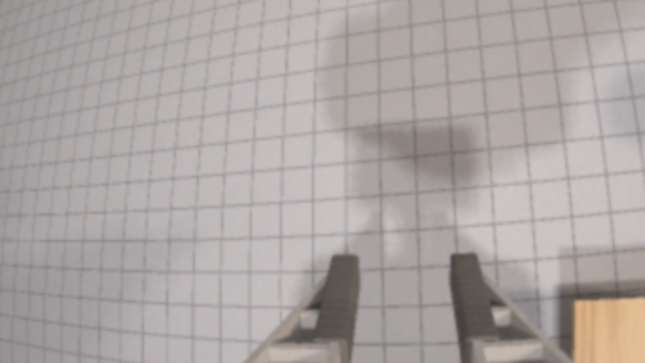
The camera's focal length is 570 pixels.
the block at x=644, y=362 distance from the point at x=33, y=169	0.370 m
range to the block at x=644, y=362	0.173 m
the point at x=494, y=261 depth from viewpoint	0.237 m
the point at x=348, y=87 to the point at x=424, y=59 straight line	0.040 m
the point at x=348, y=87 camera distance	0.282 m
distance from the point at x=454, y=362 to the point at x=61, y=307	0.236 m
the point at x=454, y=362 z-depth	0.234 m
